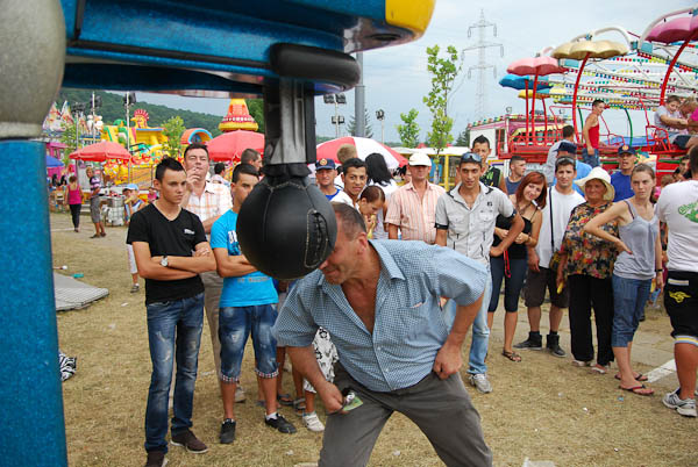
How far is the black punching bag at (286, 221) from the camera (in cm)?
120.0
